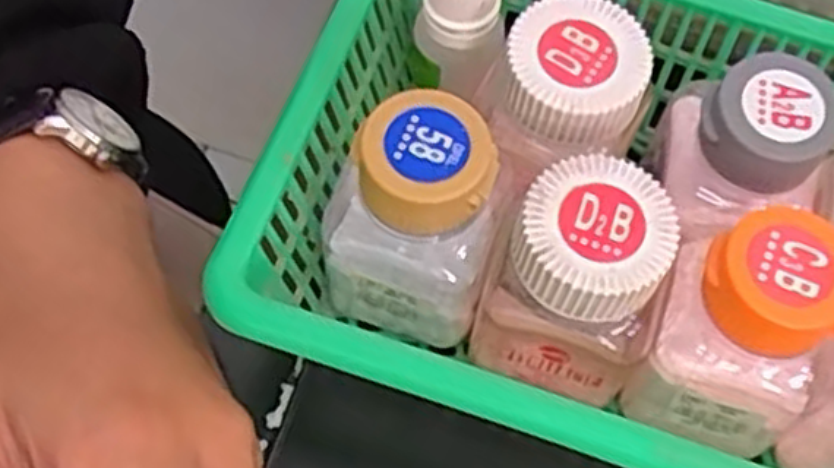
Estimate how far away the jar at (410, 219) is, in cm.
23.1
